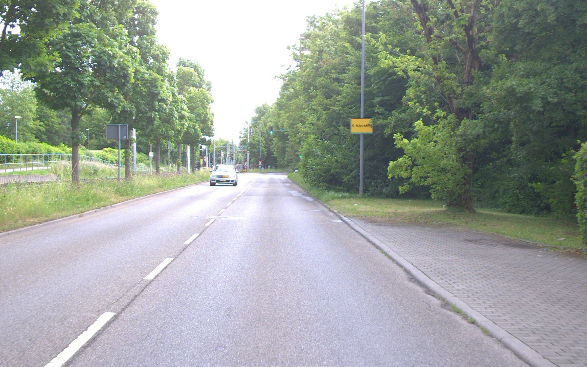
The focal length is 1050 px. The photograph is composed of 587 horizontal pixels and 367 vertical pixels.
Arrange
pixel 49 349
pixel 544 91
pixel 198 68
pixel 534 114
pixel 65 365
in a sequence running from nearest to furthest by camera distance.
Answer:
pixel 65 365, pixel 49 349, pixel 544 91, pixel 534 114, pixel 198 68

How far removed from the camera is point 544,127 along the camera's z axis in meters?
23.3

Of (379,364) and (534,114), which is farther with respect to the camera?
(534,114)

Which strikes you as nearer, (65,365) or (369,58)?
(65,365)

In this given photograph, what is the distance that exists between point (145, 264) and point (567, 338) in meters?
7.70

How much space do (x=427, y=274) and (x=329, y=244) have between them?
576cm

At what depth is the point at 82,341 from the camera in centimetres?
894

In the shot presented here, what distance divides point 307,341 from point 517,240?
1275 centimetres

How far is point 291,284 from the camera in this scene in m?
13.3

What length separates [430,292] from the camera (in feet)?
43.0

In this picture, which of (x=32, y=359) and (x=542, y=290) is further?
(x=542, y=290)

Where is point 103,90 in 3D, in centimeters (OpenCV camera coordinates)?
(-672, -315, 3746)

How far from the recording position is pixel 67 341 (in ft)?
29.3

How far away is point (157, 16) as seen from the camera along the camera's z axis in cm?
4880

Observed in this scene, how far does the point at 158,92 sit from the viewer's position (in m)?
48.3

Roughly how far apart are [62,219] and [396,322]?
16.6 metres

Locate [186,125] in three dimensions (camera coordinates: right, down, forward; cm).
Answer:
(-619, -319, 6181)

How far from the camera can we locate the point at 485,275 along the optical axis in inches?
582

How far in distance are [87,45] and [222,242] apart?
16.4m

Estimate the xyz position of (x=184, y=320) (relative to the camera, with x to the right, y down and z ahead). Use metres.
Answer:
(-1.05, 1.37, 10.24)

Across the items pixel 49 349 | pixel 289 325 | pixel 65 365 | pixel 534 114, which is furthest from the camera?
pixel 534 114

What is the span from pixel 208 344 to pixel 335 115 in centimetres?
3865

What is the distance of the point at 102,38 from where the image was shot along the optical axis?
117 ft
